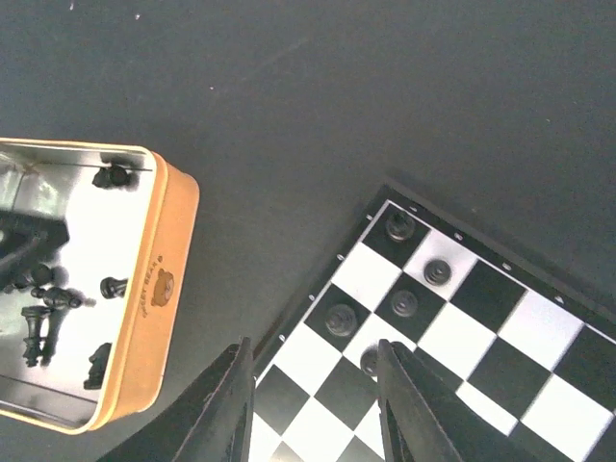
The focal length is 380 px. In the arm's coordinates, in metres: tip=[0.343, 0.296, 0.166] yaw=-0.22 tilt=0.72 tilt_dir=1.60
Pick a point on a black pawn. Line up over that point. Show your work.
Black pawn: pixel (341, 321)
Spot straight below the gripper: (362, 340)
Gap right in the image ≈ -0.013 m
Gap up in the image ≈ 0.011 m
Image right, in the arm's axes = (cos(yaw), sin(yaw)) = (cos(-0.22), sin(-0.22)) = (0.976, -0.218)
Image up, in the arm's axes = (-sin(yaw), cos(yaw)) = (0.218, 0.976)
Move = gap right * image right + gap up * image up = -0.013 * (0.976, -0.218) + 0.011 * (0.218, 0.976) = (-0.010, 0.014) m
New position = tip + move = (0.343, 0.296) + (-0.010, 0.014) = (0.333, 0.310) m
Length of the move = sqrt((-0.010)^2 + 0.014^2) = 0.017 m
Lined up to begin with (within 0.02 m)? 0.017 < 0.02, so yes
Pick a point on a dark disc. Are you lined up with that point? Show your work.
Dark disc: pixel (437, 271)
Spot straight below the gripper: (362, 340)
Gap right in the image ≈ 0.046 m
Gap up in the image ≈ 0.039 m
Image right, in the arm's axes = (cos(yaw), sin(yaw)) = (cos(-0.22), sin(-0.22)) = (0.976, -0.218)
Image up, in the arm's axes = (-sin(yaw), cos(yaw)) = (0.218, 0.976)
Move = gap right * image right + gap up * image up = 0.046 * (0.976, -0.218) + 0.039 * (0.218, 0.976) = (0.053, 0.028) m
New position = tip + move = (0.343, 0.296) + (0.053, 0.028) = (0.396, 0.324) m
Length of the move = sqrt(0.053^2 + 0.028^2) = 0.060 m
Lined up (within 0.02 m)? 0.060 >= 0.02, so no
